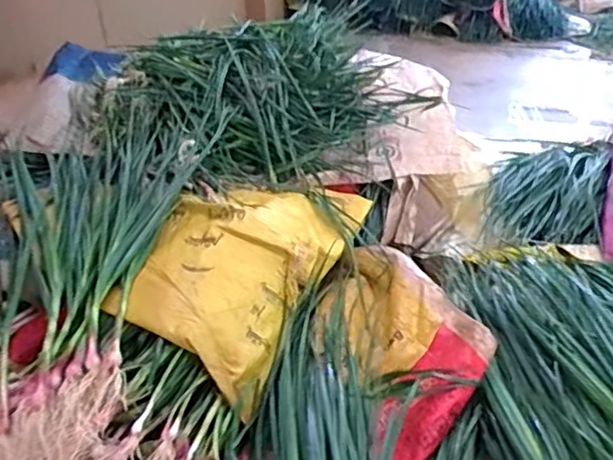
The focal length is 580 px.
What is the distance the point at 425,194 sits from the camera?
1068 millimetres

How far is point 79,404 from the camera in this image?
60.4 cm

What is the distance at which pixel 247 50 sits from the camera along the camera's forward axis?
1.158 metres

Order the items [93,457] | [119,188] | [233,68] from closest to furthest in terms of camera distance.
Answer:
[93,457] < [119,188] < [233,68]

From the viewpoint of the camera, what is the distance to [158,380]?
651 mm

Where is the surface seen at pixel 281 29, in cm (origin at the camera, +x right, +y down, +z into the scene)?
(-5.3, -42.4, 123.0)

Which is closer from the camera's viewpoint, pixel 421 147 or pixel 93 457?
pixel 93 457

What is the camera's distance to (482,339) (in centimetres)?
70.6

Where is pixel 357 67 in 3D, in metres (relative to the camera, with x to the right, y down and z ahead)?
(0.100, -0.316, 1.131)

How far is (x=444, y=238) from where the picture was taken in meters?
1.096

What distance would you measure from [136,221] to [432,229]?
541 millimetres

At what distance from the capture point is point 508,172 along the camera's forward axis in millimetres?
1132

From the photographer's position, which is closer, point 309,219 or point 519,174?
point 309,219

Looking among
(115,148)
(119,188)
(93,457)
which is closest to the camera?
(93,457)

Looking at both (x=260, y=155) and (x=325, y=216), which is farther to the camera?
(x=260, y=155)

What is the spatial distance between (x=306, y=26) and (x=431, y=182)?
0.441 meters

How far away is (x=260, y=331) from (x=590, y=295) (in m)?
0.412

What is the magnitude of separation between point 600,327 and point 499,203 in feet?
1.324

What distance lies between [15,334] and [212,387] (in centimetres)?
26.5

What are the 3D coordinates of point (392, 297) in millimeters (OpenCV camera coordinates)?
(128, 101, 860)

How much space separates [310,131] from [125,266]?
47.6 centimetres

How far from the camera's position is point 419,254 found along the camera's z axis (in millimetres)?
1072

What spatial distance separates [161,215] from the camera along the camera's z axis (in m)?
0.830
